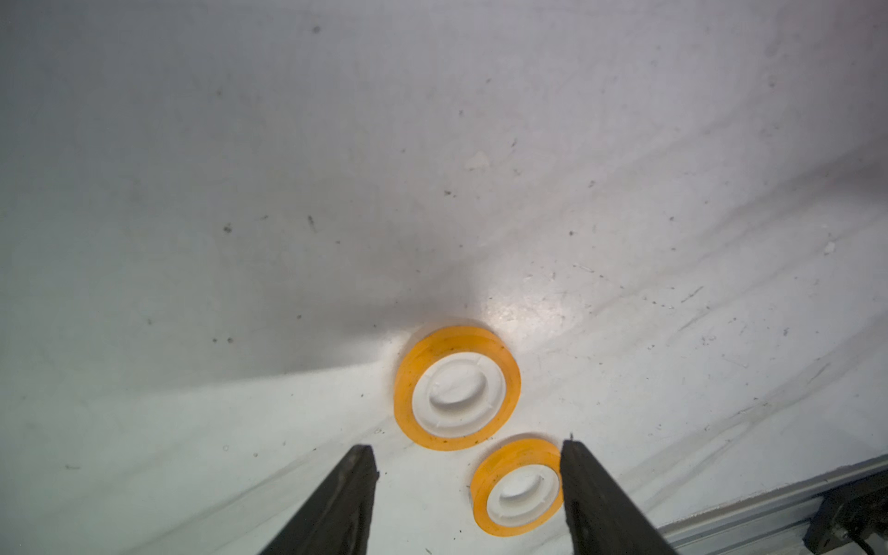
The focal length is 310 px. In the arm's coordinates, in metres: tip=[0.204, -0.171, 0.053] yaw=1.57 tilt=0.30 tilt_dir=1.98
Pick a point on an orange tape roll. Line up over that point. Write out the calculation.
Orange tape roll: pixel (458, 382)
Where the gripper would land: (431, 377)
Gap right in the picture: about 0.012 m
Gap up in the picture: about -0.008 m
Picture right, in the arm's axes = (cos(yaw), sin(yaw)) = (cos(1.57), sin(1.57)) = (0.001, 1.000)
Picture up, in the arm's axes = (-sin(yaw), cos(yaw)) = (-1.000, 0.001)
Move = gap right * picture right + gap up * picture up = 0.012 * (0.001, 1.000) + (-0.008) * (-1.000, 0.001) = (0.008, 0.012) m
New position = tip + move = (0.204, -0.171) + (0.008, 0.012) = (0.212, -0.159) m
Distance to move = sqrt(0.008^2 + 0.012^2) = 0.014 m
Lined up already (within 0.02 m)? 0.014 < 0.02, so yes
